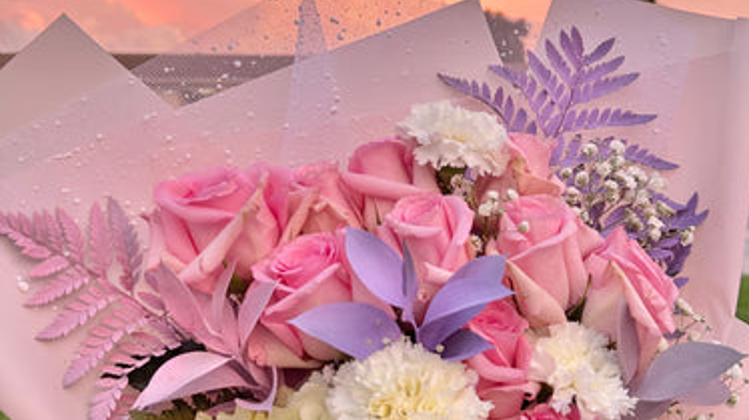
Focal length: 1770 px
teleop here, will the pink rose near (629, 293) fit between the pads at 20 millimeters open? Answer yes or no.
no

